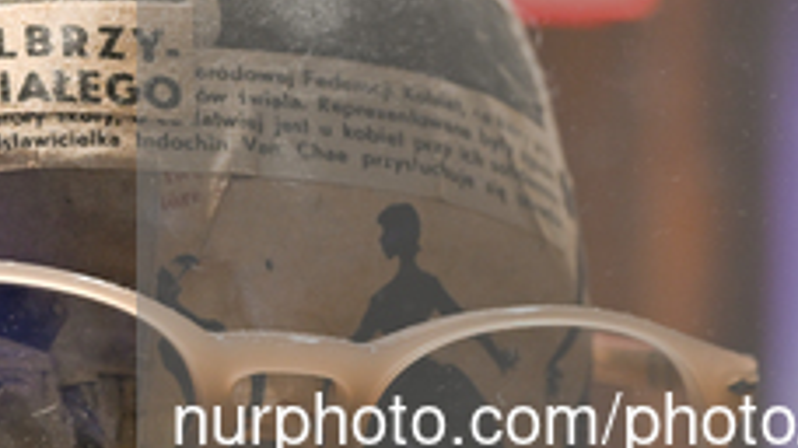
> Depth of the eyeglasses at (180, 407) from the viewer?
37.8 centimeters
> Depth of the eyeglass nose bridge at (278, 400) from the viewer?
38.2 centimeters
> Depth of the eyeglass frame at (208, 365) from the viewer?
37.7 centimeters
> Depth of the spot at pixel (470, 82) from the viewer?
41.1 centimeters
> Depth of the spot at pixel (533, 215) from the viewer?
41.5 centimeters
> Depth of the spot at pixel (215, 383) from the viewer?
37.8 centimeters
